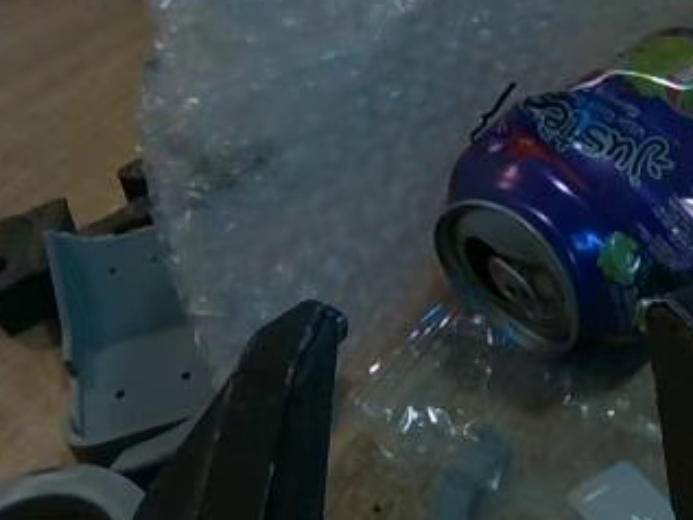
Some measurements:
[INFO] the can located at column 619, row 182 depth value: 229 millimeters
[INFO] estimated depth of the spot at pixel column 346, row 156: 247 millimeters
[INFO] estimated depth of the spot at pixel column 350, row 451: 239 millimeters
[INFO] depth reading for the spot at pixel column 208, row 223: 233 millimeters
